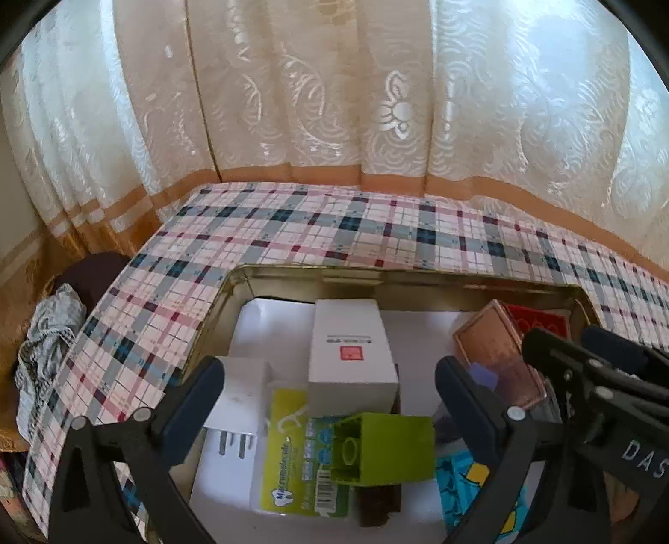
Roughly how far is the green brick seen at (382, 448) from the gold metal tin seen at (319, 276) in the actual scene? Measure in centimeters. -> 11.7 centimeters
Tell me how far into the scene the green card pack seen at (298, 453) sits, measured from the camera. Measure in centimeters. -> 10.5 centimeters
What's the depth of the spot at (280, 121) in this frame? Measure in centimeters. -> 29.2 centimeters
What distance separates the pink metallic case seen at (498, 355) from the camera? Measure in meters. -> 0.134 meters
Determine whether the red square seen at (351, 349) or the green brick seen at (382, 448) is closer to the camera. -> The green brick
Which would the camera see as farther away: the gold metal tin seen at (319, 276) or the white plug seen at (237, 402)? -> The gold metal tin
